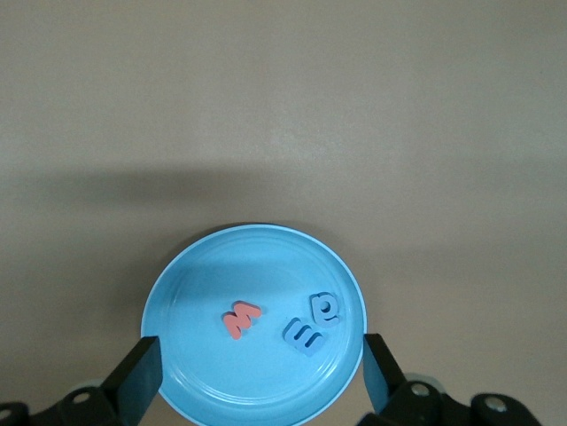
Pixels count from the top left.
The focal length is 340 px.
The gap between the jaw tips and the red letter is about one hundred fifty-one millimetres.
